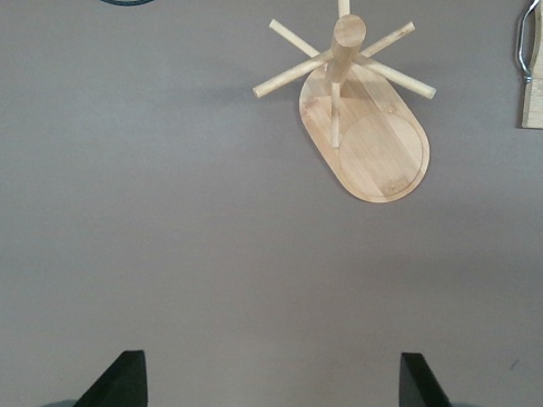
Taking depth into account, the surface at <436, 36> and the surface at <33, 119> are 59.2 centimeters apart.
Measured point to point, the surface at <79, 51> and the surface at <420, 218> are 54.8 centimeters apart.
Taking depth into account, the surface at <242, 38> and the surface at <496, 138> are 38.9 centimeters apart.
Measured from the camera, the farther of the surface at <79, 51> and the surface at <124, 390> is the surface at <79, 51>.
Judging by eye, the surface at <496, 138> is 59.7 centimeters from the camera.
In camera coordinates, the surface at <242, 38> has a depth of 61.6 centimeters.
Along the camera's viewing axis, the surface at <33, 119> is 65.7 centimeters out.
From the viewpoint of this photo, the surface at <420, 218> is 62.0 centimeters away.
